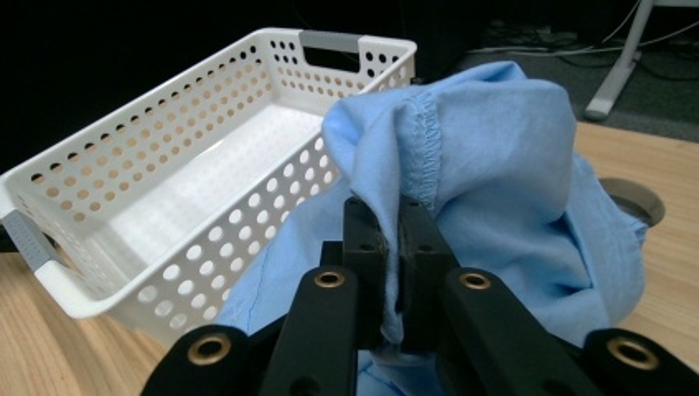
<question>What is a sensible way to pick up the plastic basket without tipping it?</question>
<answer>Lift it by both end handles.</answer>
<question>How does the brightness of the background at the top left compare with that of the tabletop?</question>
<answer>The background at the top left is almost black, while the tabletop is well lit.</answer>
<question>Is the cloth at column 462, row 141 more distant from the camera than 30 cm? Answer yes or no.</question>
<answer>no</answer>
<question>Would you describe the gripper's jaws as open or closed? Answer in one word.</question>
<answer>Closed</answer>
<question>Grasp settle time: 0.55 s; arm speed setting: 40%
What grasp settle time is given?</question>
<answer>0.55 s</answer>
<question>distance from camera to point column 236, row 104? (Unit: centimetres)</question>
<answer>~40.5 cm</answer>
